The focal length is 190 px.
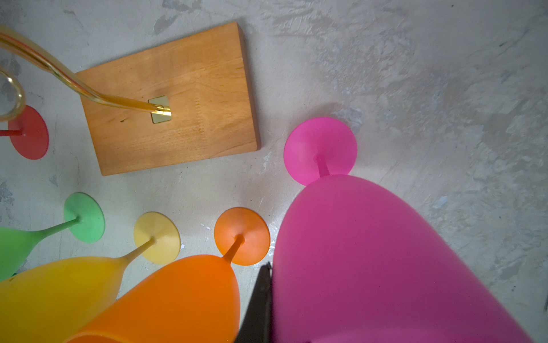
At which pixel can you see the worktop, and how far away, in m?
[430,89], 0.186 m

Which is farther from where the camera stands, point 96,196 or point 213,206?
point 96,196

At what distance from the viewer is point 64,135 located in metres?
0.277

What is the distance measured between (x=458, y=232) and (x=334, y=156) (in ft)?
0.501

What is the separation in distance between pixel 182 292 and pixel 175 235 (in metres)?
0.173

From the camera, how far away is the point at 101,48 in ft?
0.798

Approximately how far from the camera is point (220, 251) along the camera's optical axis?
257mm

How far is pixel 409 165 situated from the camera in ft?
0.656

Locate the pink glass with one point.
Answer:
(385,252)

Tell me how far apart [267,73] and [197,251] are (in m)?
0.233

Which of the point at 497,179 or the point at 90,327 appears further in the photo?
the point at 497,179

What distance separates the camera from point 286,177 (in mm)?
226

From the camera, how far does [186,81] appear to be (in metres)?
0.207

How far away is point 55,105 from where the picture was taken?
0.271 meters

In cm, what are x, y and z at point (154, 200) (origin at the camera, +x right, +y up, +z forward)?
(-16.1, -4.1, 26.6)

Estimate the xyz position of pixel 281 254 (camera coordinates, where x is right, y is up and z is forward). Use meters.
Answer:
(0.005, -0.033, 0.080)

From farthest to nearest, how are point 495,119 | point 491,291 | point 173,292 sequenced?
point 491,291 → point 495,119 → point 173,292

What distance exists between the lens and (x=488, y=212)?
194 millimetres

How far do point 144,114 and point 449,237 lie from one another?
36.0 cm
